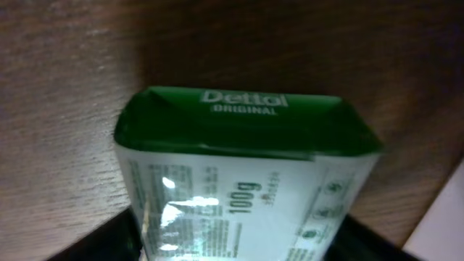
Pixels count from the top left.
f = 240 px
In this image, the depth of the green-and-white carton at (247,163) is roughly 5.0cm.
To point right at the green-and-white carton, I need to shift 0.4cm right and 4.4cm up.
